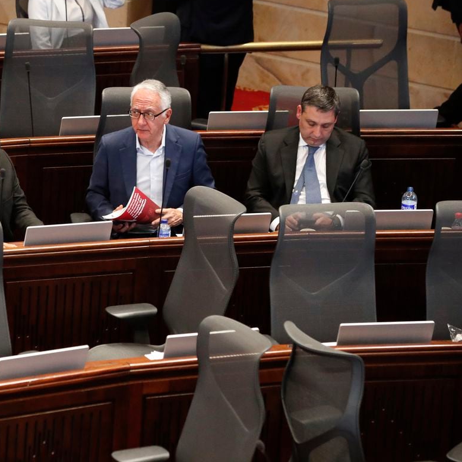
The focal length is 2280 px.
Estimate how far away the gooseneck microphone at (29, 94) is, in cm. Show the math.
Edge pixels: (27, 61), (33, 136)
True size across the view ≈ 33.3 cm
Size in the image = √((33 − 27)² + (136 − 61)²) = 75 px
Distance from the camera = focal length × true size ÷ size in the image = 2280 × 33.3 ÷ 75 = 1012.3 cm
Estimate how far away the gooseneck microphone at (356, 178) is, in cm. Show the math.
Edge pixels: (368, 157), (345, 202)
True size across the view ≈ 20.5 cm
Size in the image = √((368 − 345)² + (202 − 157)²) = 51 px
Distance from the camera = focal length × true size ÷ size in the image = 2280 × 20.5 ÷ 51 = 916.5 cm
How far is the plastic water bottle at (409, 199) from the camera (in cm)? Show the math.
Edge pixels: (409, 186), (409, 210)
True size across the view ≈ 10.1 cm
Size in the image = 210 − 186 = 24 px
Distance from the camera = focal length × true size ÷ size in the image = 2280 × 10.1 ÷ 24 = 959.5 cm
